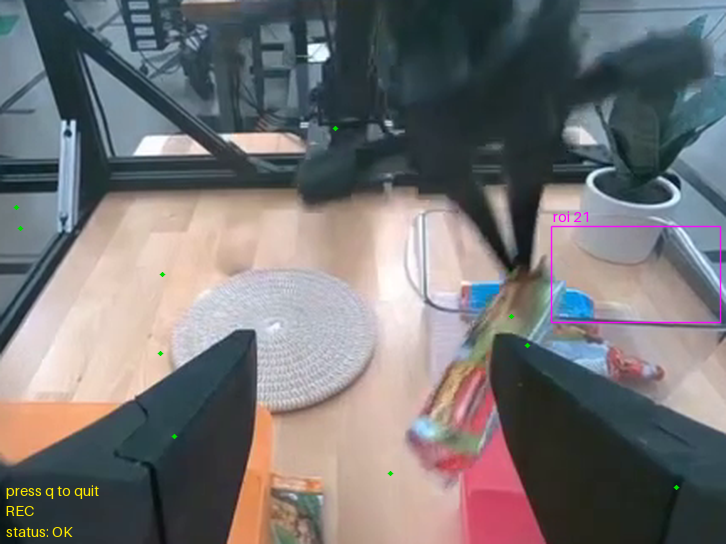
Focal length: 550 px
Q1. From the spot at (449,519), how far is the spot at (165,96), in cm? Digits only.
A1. 58.4

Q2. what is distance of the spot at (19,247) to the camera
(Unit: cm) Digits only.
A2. 197.0

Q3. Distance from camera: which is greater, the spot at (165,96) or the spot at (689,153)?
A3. spot at (689,153)

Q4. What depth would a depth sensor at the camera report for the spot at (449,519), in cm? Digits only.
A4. 38.7

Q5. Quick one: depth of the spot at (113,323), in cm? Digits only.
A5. 53.5

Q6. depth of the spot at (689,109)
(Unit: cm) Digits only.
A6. 55.4

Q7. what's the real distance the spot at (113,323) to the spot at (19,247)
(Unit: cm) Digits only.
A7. 178.4

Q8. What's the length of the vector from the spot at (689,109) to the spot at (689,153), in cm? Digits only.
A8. 231.4

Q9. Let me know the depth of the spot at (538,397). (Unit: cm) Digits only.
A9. 8.8

